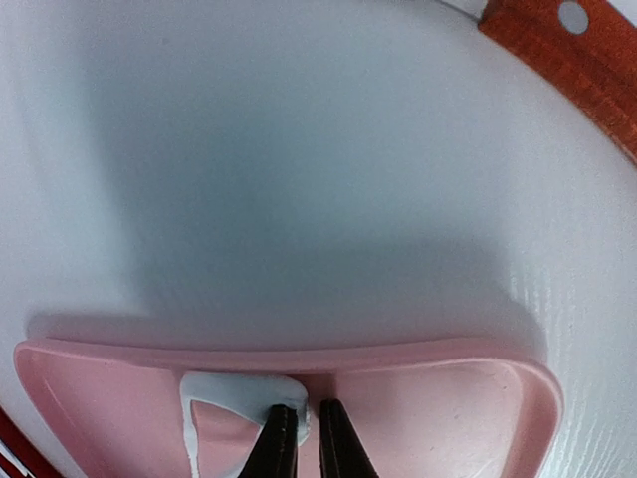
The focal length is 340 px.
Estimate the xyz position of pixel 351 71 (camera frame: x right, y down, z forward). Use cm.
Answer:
(0.9, -3.6, 6.6)

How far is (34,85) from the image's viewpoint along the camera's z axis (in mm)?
81

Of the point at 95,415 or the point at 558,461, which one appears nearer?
the point at 558,461

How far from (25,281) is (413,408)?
0.157m

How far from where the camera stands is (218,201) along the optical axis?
8.2 centimetres

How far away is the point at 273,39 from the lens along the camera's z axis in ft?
0.219

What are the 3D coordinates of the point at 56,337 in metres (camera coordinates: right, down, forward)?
(-0.110, 0.042, 0.115)

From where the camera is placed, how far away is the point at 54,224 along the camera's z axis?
96mm

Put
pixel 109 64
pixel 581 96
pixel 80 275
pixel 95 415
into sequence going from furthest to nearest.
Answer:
pixel 95 415 > pixel 80 275 > pixel 109 64 > pixel 581 96

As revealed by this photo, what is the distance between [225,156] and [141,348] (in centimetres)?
7.2

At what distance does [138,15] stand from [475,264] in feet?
0.349

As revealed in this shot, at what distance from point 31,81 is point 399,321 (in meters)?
0.139

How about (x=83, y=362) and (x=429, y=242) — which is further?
(x=83, y=362)

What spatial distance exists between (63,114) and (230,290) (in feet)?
0.251

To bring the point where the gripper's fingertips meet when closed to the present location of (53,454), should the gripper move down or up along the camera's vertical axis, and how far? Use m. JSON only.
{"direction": "down", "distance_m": 0.118}

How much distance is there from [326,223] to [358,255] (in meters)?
0.011

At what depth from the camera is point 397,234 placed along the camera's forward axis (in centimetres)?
7.6

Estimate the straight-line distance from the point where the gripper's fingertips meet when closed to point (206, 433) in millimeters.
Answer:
43

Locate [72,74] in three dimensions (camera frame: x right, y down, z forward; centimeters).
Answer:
(-7.2, -5.0, 7.8)

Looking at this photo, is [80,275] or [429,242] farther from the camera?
[80,275]

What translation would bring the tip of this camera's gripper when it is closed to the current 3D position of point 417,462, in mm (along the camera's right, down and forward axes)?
(34, 25, 2)

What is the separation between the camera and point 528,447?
0.085 meters

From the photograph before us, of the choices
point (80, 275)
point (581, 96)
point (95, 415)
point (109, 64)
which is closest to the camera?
point (581, 96)

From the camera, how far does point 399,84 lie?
0.215 ft

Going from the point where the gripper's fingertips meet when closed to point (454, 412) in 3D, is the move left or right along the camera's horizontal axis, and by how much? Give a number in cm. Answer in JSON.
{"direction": "right", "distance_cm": 4.0}

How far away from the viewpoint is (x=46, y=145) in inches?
3.43

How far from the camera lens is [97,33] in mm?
72
